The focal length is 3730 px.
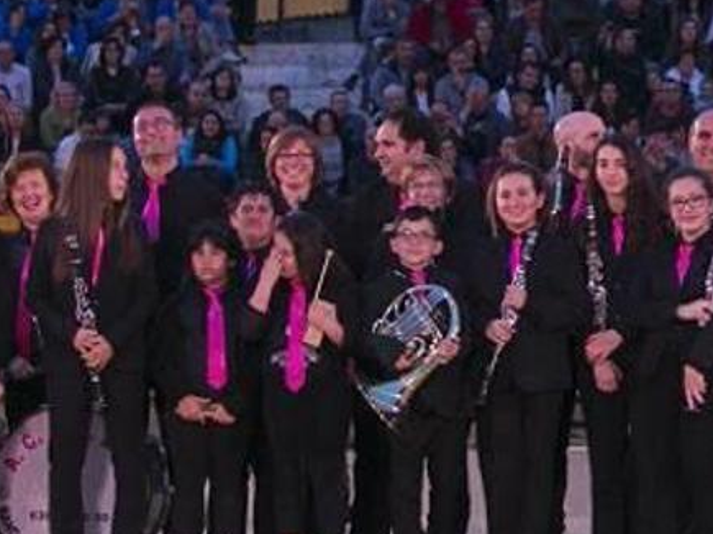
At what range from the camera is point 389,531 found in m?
16.2

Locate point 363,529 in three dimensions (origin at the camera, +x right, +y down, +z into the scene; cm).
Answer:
(3, 113, 1600)

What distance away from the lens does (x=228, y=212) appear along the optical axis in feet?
52.1

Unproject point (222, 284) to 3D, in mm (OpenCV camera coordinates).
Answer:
(-558, 72, 15527)

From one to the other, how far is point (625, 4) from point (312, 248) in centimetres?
1389

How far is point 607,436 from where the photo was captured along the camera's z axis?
15.4 m

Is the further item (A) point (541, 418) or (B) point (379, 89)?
(B) point (379, 89)

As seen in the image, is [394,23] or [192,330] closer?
[192,330]

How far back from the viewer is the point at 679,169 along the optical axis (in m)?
15.4

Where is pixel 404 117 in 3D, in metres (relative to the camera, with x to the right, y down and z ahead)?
(0.20, -0.64, 16.00)

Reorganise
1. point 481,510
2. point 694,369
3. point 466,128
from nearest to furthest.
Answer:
point 694,369 → point 481,510 → point 466,128

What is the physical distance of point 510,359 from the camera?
1542 cm

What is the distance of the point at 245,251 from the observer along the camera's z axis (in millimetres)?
15642

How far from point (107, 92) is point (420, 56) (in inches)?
95.2

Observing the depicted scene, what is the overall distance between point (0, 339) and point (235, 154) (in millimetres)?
11521

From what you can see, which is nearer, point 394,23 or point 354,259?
point 354,259

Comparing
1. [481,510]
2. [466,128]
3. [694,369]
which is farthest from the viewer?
[466,128]

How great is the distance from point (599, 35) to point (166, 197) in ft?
43.4

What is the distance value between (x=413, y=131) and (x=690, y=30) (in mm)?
12882

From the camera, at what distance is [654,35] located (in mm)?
28981

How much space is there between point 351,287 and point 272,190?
25.3 inches

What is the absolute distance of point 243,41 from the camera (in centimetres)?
3092

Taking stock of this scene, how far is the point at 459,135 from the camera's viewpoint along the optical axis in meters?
26.6
